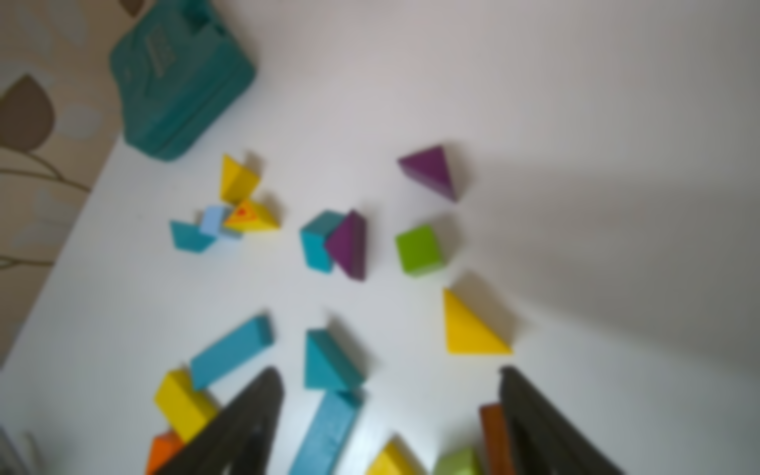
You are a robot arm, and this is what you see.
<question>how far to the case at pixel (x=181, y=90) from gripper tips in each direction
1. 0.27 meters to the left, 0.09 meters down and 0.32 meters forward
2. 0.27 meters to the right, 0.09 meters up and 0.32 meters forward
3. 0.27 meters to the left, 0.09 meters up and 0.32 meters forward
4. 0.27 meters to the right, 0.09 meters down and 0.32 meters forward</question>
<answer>3. 0.27 meters to the left, 0.09 meters up and 0.32 meters forward</answer>
